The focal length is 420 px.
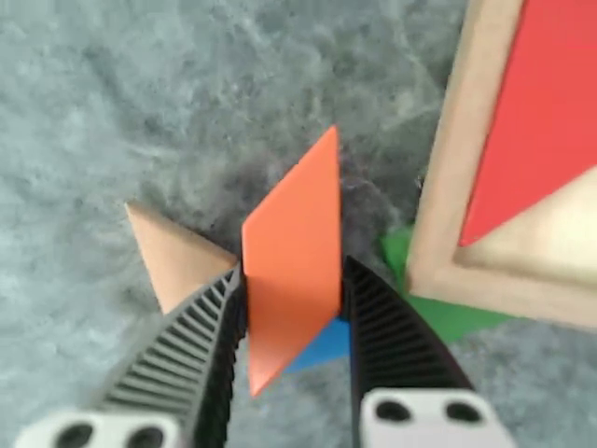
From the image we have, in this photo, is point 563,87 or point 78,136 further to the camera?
point 78,136

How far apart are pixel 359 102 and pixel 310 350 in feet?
0.240

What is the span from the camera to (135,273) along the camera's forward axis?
0.131m

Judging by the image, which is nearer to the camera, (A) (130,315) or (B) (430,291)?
(B) (430,291)

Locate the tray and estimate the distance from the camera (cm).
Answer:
(451, 186), 11.0 cm

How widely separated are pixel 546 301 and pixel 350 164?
0.211 ft

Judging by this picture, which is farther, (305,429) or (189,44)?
(305,429)

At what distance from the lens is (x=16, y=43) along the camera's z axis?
11.7 cm

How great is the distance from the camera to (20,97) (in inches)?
4.75

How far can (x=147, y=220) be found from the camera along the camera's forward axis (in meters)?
0.119

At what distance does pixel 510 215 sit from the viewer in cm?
10.7

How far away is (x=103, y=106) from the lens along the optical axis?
121mm

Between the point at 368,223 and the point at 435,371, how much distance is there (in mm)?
52

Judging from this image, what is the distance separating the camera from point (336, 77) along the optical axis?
11.8 centimetres

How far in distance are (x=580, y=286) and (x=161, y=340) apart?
10.9cm

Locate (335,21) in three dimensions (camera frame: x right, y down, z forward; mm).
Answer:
(11, -55, 115)

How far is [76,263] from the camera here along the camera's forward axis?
13.1 centimetres

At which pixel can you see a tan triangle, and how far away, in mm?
(172, 258), 120 mm

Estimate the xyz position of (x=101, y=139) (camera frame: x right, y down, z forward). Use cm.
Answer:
(-5.7, -2.5, 12.3)
